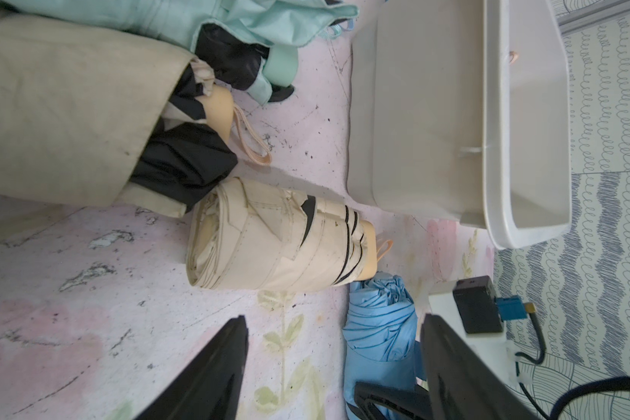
the white storage box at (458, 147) L/R of the jaws: right
approach-axis distance from the gripper tips to the white storage box: 9 centimetres
Fingers up or down in cam image for the white storage box: up
